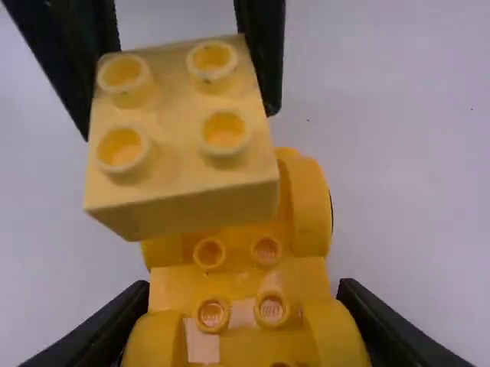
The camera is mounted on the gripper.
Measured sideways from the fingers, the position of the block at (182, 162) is 11 mm left.
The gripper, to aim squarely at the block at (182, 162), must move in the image up.
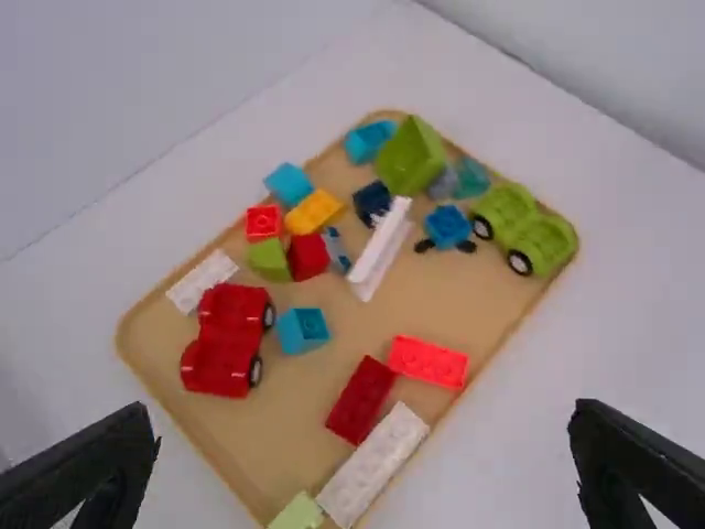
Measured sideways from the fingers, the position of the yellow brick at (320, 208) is 41 mm left.
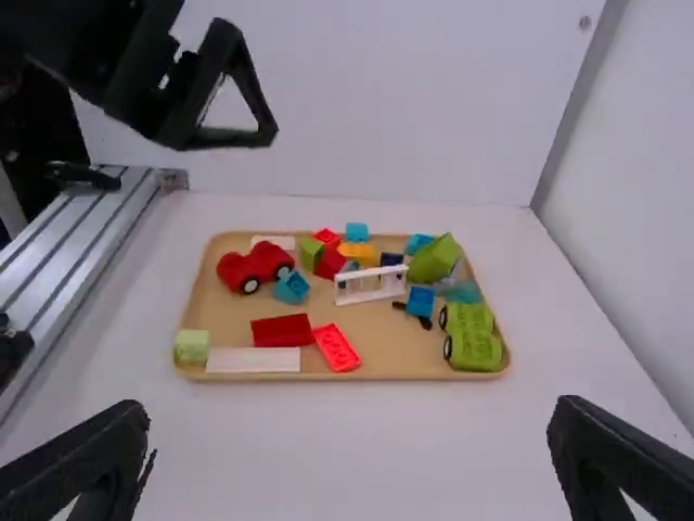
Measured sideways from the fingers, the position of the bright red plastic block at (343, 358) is 8 mm left.
